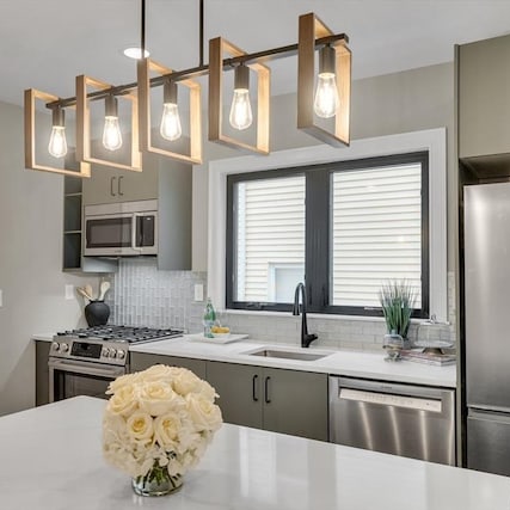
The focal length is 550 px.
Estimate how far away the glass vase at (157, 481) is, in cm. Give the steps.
Edges: (131, 487), (182, 477)
Physical size ≈ 11.7 cm
Size in the image = √((182 - 131)² + (487 - 477)²) = 52 px
Distance from the camera = focal length · physical size / size in the image = 550 · 11.7 / 52 = 123.8 cm
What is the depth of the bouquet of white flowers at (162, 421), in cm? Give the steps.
Edges: (162, 364), (162, 495)
Physical size ≈ 28.1 cm
Size in the image = 495 - 364 = 131 px
Distance from the camera = focal length · physical size / size in the image = 550 · 28.1 / 131 = 118.0 cm
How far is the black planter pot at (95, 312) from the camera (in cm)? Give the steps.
Edges: (97, 300), (97, 326)
Physical size ≈ 21.5 cm
Size in the image = 326 - 300 = 26 px
Distance from the camera = focal length · physical size / size in the image = 550 · 21.5 / 26 = 454.8 cm
